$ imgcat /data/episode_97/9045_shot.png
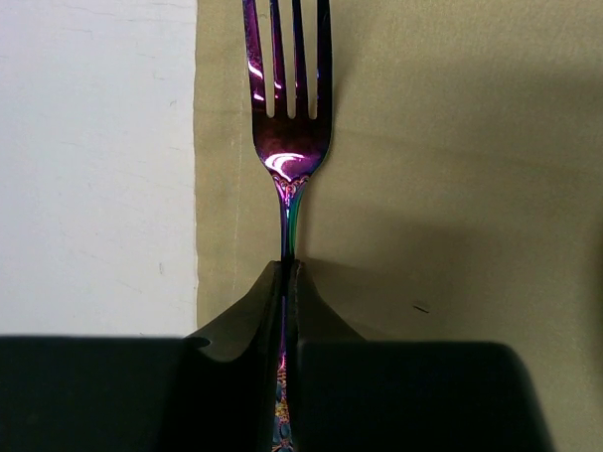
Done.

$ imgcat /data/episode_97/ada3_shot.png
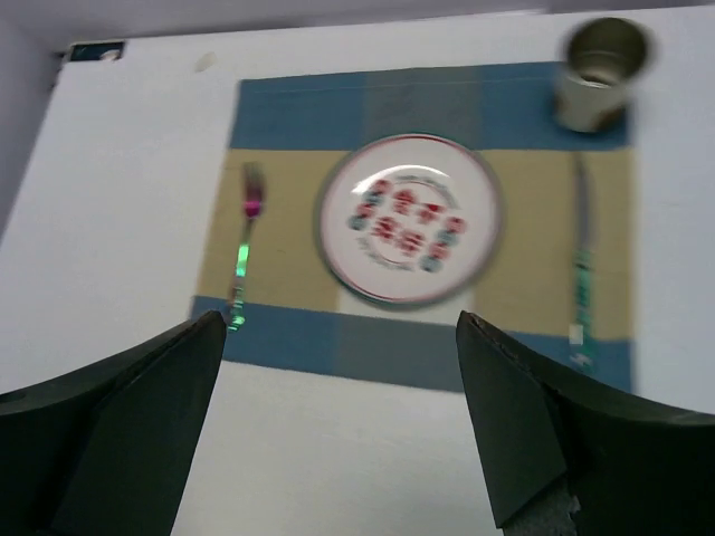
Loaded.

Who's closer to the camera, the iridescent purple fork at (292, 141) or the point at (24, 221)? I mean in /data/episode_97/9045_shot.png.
the iridescent purple fork at (292, 141)
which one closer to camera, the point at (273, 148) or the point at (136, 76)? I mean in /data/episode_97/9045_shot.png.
the point at (273, 148)
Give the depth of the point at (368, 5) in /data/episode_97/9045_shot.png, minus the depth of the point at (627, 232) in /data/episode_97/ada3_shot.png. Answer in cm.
-30.5 cm
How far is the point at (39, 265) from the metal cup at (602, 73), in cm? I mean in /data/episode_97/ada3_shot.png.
approximately 74.2 cm
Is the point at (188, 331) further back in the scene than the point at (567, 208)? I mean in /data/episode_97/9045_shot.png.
yes
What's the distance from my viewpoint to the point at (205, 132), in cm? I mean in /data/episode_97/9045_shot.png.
approximately 15.8 cm
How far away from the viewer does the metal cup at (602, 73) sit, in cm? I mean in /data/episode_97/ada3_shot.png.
approximately 44.5 cm
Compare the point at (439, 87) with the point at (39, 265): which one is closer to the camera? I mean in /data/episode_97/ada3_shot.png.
the point at (439, 87)
